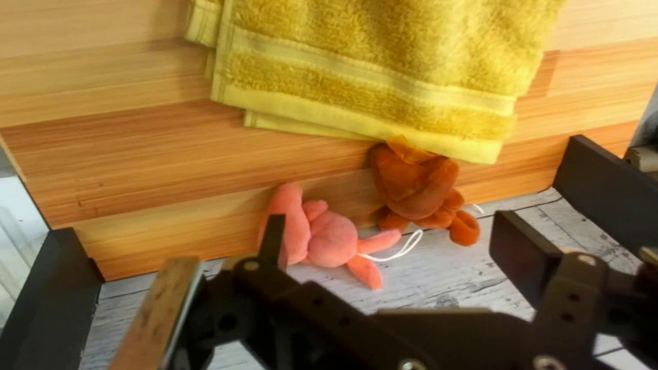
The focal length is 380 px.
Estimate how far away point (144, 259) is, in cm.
23.3
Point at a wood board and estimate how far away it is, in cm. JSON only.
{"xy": [128, 153], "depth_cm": 19.5}
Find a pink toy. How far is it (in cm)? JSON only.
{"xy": [332, 239], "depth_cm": 22.3}
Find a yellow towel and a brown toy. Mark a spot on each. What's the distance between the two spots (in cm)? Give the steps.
Yellow towel: at (391, 67), depth ≈ 18.3 cm
Brown toy: at (411, 187), depth ≈ 21.6 cm
Gap in the image plane ≈ 6.1 cm
Depth gap = 21.6 - 18.3 = 3.3 cm
Straight-line distance = √(gap in the image plane² + depth gap²) = √(6.1² + 3.3²) = 6.9 cm
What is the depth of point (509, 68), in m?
0.190
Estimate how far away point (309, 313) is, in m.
0.087
